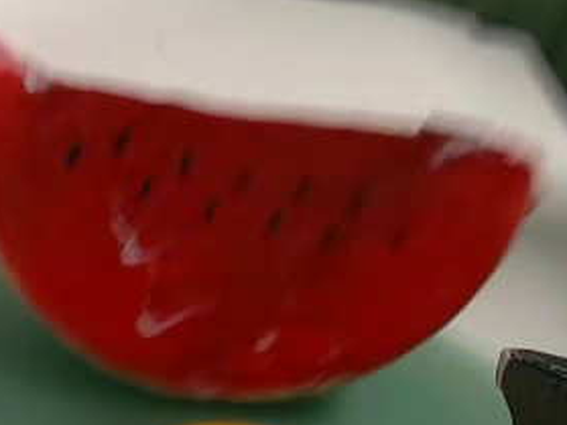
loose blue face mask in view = Nope
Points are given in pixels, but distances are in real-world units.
direct distance the spot at pixel <23, 151>–the spot at pixel <354, 423> = 120 millimetres
